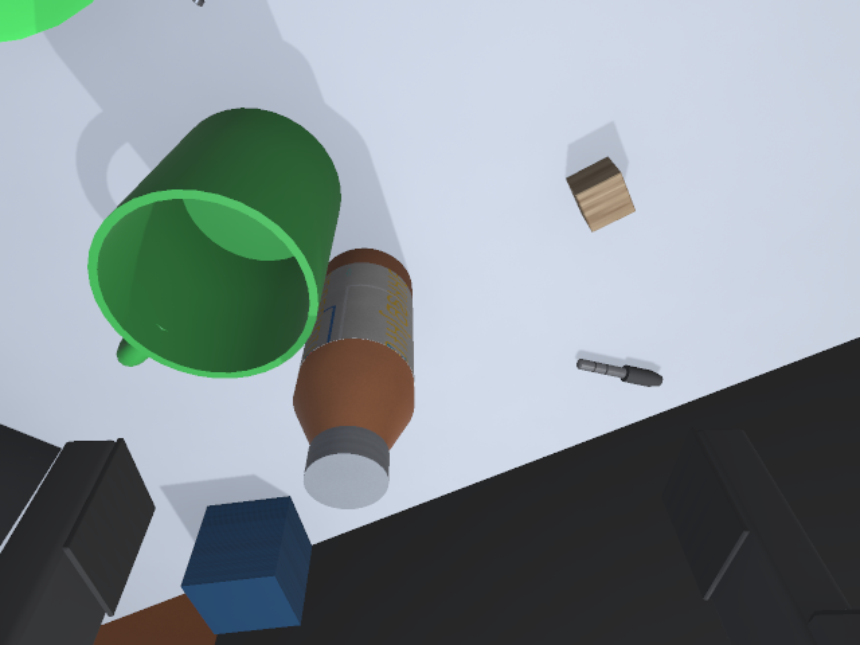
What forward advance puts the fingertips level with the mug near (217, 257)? About 18.1 centimetres, forward only.
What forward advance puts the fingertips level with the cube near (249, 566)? About 13.5 centimetres, forward only.
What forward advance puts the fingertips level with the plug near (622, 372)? About 18.4 centimetres, forward only.
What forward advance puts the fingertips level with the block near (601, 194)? About 17.5 centimetres, forward only.
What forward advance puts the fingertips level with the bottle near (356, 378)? About 9.8 centimetres, forward only.
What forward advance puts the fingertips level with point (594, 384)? About 19.1 centimetres, forward only.
